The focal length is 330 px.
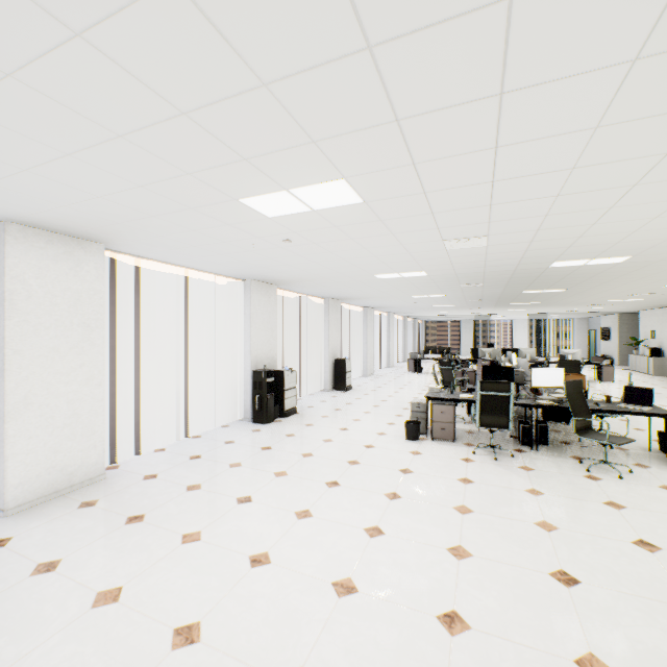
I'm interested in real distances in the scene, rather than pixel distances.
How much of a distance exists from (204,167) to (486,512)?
13.3 feet

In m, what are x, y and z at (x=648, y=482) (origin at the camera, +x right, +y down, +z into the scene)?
(3.95, 1.86, 4.18)

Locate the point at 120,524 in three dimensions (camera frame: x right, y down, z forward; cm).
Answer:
(-207, 186, 325)

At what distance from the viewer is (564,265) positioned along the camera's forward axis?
18.3 feet

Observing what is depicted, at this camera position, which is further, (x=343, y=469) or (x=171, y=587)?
(x=343, y=469)

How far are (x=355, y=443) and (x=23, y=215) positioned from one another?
16.8 feet

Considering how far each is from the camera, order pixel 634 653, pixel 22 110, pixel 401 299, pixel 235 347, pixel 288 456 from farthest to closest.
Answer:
pixel 401 299, pixel 235 347, pixel 288 456, pixel 634 653, pixel 22 110

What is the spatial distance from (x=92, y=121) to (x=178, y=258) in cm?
349

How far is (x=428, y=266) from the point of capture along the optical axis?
567 cm

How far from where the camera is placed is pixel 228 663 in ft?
6.17

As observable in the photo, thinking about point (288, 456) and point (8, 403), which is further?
point (288, 456)

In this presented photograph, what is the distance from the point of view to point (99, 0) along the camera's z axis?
3.76ft

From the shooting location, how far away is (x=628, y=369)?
17.0 meters

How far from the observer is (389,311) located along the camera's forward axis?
55.8ft

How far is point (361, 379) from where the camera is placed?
13.4 metres

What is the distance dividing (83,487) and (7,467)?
857mm

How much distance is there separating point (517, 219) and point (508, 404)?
107 inches

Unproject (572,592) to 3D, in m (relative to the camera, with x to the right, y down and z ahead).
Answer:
(1.72, 1.86, 2.40)

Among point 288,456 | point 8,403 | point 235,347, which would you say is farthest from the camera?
point 235,347

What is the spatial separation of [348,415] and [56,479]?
516 cm

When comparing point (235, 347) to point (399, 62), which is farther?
point (235, 347)

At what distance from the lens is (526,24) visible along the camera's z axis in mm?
1233

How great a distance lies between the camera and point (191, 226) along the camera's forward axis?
3568 mm
